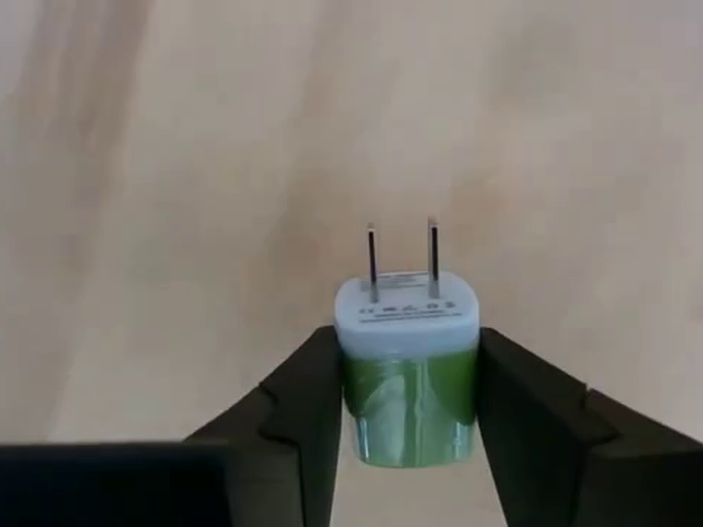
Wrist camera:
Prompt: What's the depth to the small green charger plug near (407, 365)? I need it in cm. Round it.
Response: About 9 cm from the camera.

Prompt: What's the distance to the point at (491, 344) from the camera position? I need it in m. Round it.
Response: I'd estimate 0.09 m.

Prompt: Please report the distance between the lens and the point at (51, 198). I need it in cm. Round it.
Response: I'd estimate 13 cm.

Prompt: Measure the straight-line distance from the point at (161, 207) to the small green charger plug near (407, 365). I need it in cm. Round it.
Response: Approximately 8 cm.

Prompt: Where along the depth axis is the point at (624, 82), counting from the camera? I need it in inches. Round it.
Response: I'd say 5 in.

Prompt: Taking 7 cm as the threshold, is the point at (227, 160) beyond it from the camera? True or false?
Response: true

